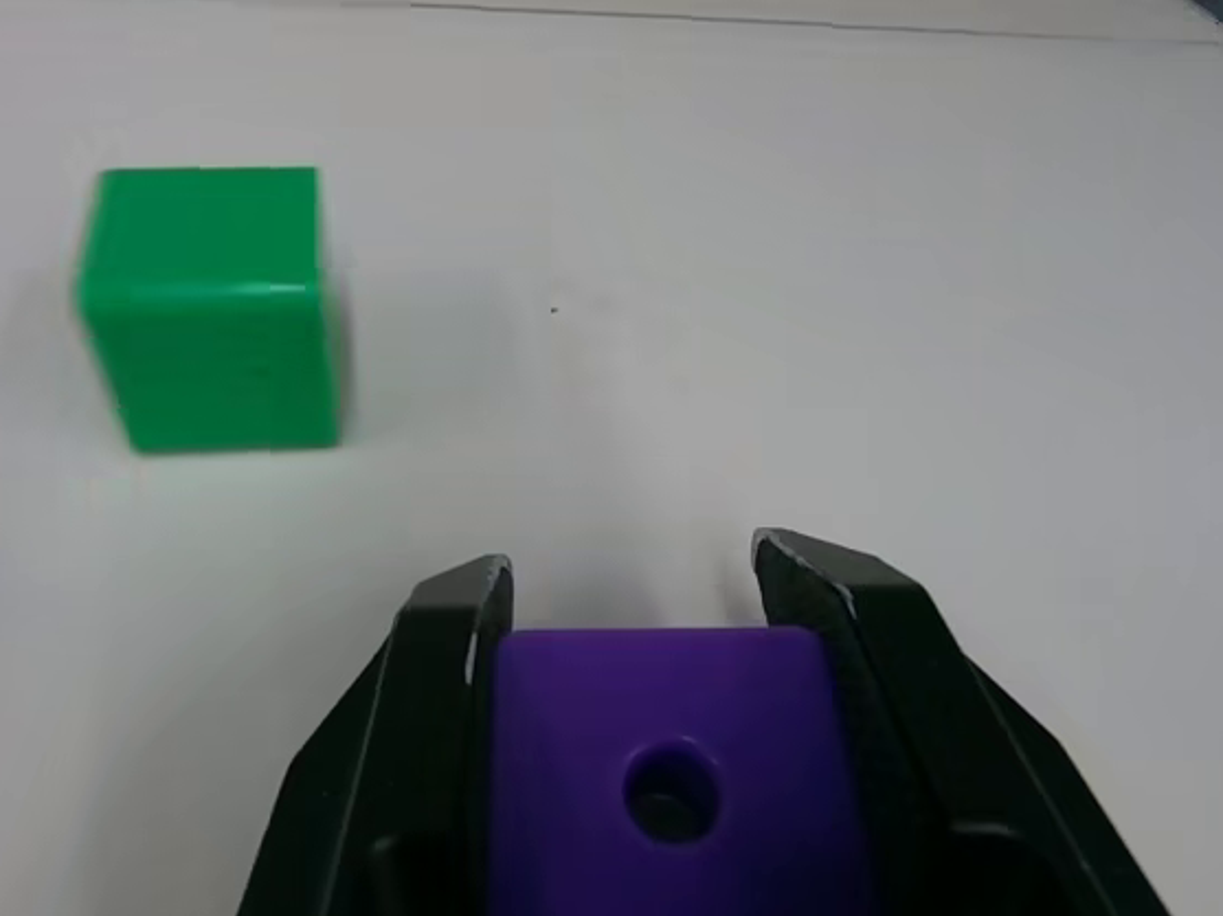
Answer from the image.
- sensor-to-smooth purple cube at x=679, y=813 distance (inches): 3.0
- gripper opening for the dark green cube at x=209, y=308 (inches): 1.2
- the dark green cube at x=209, y=308 distance from viewpoint (inches): 4.3
